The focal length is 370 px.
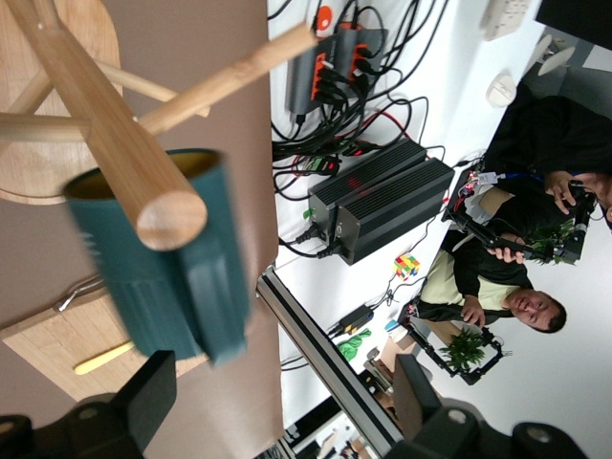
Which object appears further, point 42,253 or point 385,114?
point 385,114

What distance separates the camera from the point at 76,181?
6.18 inches

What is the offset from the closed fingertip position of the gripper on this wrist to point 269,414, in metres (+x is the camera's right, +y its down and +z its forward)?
(-0.134, 0.595, 1.175)

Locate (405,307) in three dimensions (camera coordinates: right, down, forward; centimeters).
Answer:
(40.8, 31.1, 155.9)

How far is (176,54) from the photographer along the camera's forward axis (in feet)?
1.22

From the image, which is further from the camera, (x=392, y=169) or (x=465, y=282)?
(x=465, y=282)

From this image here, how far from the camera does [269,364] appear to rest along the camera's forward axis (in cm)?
104.0

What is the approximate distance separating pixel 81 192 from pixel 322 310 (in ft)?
3.08

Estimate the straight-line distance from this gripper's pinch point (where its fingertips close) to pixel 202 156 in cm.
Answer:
10.8

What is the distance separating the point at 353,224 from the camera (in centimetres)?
61.2

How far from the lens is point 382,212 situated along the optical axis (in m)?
0.62

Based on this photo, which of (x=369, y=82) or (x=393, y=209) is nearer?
(x=369, y=82)

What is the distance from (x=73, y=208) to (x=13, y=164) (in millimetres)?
262

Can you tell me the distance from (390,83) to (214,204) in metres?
0.54

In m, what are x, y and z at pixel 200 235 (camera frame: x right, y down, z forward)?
(-0.042, 0.001, 0.142)

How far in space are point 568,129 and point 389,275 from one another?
0.88 meters

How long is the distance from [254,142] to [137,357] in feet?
1.35

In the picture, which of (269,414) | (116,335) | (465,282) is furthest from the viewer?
(465,282)

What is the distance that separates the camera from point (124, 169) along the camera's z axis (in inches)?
5.09

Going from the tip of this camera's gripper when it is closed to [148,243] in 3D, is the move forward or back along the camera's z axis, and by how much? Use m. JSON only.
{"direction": "back", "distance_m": 0.037}

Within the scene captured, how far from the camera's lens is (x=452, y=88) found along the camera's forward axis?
2.416ft

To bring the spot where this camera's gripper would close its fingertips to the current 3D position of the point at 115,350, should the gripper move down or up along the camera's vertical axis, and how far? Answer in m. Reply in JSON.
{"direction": "down", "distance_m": 0.117}

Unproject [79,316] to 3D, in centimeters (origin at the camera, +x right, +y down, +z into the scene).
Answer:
(-30.3, 10.9, 48.6)

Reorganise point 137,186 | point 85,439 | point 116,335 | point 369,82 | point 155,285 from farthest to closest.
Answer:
point 116,335 > point 369,82 > point 155,285 > point 137,186 > point 85,439

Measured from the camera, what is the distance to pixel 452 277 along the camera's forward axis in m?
1.94

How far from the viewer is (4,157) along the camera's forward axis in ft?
1.07

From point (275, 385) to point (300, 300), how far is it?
1.387ft
